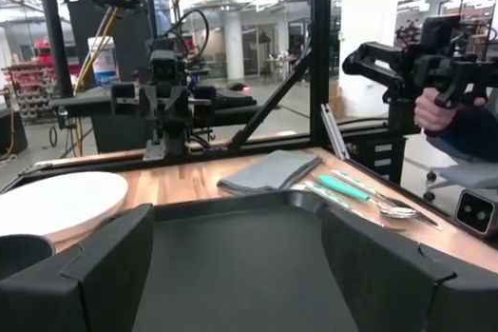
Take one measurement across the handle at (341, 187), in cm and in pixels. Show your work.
Real size ≈ 10.1 cm
Edge pixels: (318, 177), (368, 200)
Size in the image = √((368 - 318)² + (200 - 177)²) = 55 px
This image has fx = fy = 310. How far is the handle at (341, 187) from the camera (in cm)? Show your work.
Depth = focal length · real size / size in the image = 310 · 10.1 / 55 = 56.9 cm
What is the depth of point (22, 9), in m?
4.027
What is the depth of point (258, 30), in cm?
412.5
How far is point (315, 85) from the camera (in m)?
0.717
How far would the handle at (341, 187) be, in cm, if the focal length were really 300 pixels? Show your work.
Depth = focal length · real size / size in the image = 300 · 10.1 / 55 = 55.1 cm
